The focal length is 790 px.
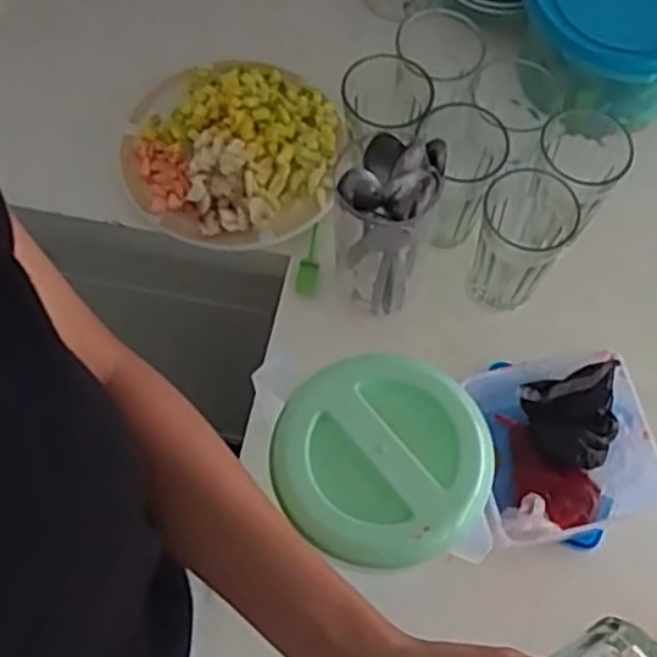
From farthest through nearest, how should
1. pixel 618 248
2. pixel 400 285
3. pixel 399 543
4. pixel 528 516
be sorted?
pixel 618 248 → pixel 400 285 → pixel 528 516 → pixel 399 543

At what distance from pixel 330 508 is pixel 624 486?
289mm

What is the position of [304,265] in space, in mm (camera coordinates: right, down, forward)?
(-22, -57, 744)

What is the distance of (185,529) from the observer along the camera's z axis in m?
0.411

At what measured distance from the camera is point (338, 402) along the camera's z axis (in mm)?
458

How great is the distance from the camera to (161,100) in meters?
0.806

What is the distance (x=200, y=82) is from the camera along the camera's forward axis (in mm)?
794

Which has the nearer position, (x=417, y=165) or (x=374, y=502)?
(x=374, y=502)

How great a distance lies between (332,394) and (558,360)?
0.241 metres

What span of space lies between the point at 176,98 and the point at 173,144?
5.7cm

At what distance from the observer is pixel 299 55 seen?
89.0cm

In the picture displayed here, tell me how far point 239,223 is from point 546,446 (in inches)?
13.46

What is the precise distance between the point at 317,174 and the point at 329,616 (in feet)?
1.587

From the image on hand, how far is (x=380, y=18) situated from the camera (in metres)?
0.889

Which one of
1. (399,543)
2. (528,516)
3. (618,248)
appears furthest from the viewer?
(618,248)

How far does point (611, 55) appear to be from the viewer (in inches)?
28.75

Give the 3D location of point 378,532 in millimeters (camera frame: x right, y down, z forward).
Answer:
(27, 112, 425)

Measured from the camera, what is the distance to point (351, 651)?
14.55 inches

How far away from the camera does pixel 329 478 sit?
1.444 ft

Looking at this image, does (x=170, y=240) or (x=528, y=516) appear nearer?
(x=528, y=516)

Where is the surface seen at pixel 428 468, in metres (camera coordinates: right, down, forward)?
(0.057, 0.080, 0.441)

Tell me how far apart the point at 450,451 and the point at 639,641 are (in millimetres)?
139
